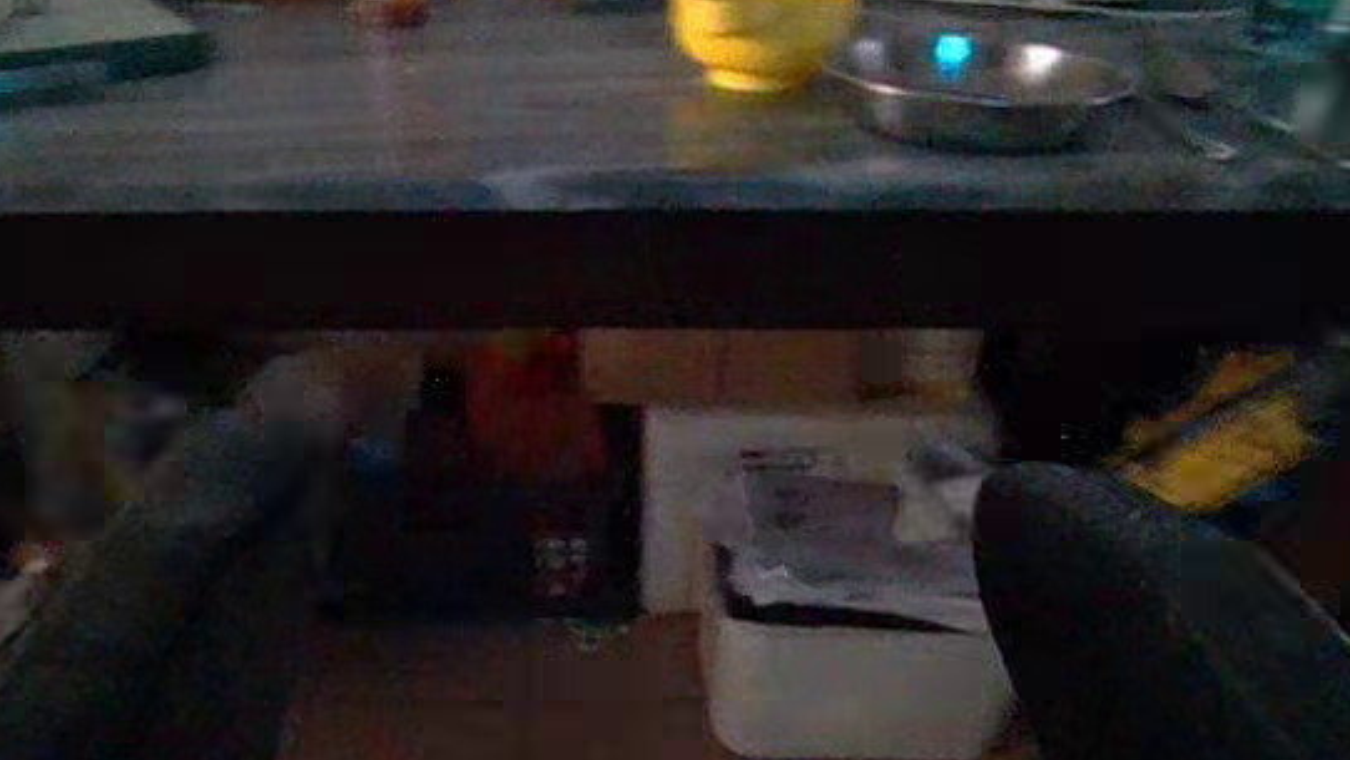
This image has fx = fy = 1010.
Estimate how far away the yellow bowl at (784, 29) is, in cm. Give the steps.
Physical size ≈ 9.8 cm
Edge pixels: (673, 29), (848, 29)
Apparent size = 848 − 673 = 175 px
Depth = focal length × physical size ÷ apparent size = 1010 × 9.8 ÷ 175 = 56.6 cm
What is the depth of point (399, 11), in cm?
74.4
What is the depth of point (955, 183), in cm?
46.8
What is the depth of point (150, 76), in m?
0.615
